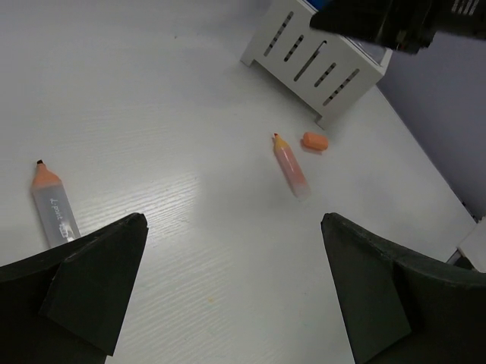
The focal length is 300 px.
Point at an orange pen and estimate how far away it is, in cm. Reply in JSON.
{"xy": [284, 155], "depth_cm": 42.1}
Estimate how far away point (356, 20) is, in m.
0.267
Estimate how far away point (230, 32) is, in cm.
52.0
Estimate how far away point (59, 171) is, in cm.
28.1
